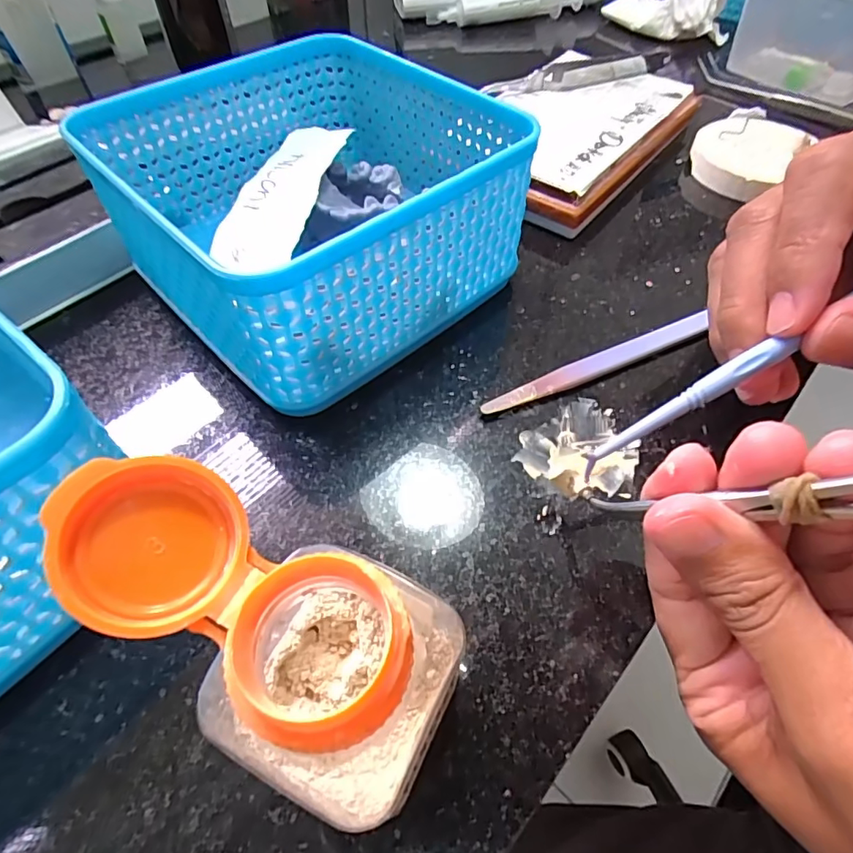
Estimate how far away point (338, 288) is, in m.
0.178
